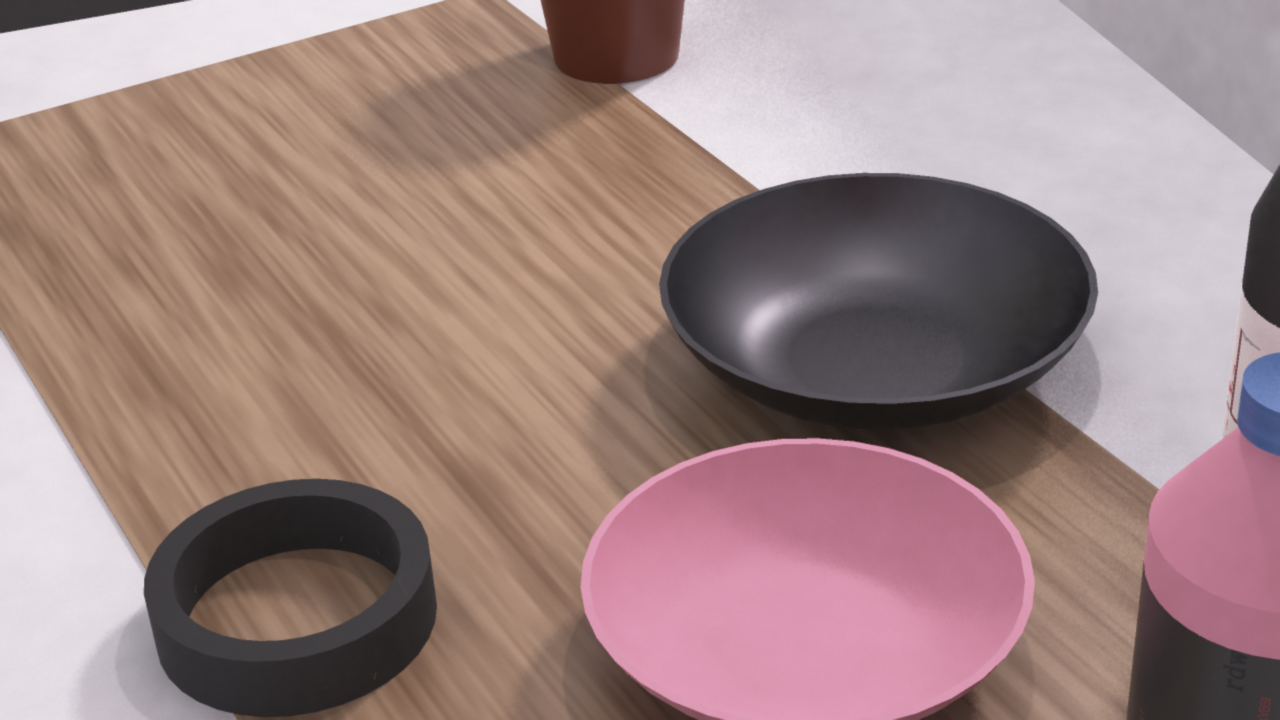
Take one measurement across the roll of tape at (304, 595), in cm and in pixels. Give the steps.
True size ≈ 9.3 cm
Edges: (150, 620), (432, 575)
Size in pixels = √((432 - 150)² + (620 - 575)²) = 286 px
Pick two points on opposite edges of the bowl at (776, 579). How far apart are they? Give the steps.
True size ≈ 14.4 cm
Edges: (581, 579), (1033, 579)
Size in pixels = 1033 - 581 = 452 px
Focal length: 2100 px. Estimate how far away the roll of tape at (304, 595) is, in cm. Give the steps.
Depth = focal length · true size / size in pixels = 2100 · 9.3 / 286 = 68.3 cm
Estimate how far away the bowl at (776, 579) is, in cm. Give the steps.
Depth = focal length · true size / size in pixels = 2100 · 14.4 / 452 = 66.9 cm
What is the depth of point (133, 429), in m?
0.814
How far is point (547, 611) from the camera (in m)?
0.713
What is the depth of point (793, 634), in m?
0.691
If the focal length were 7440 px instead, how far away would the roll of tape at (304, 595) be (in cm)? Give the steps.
Depth = focal length · true size / size in pixels = 7440 · 9.3 / 286 = 241.9 cm
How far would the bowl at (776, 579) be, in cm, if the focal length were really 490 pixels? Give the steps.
Depth = focal length · true size / size in pixels = 490 · 14.4 / 452 = 15.6 cm
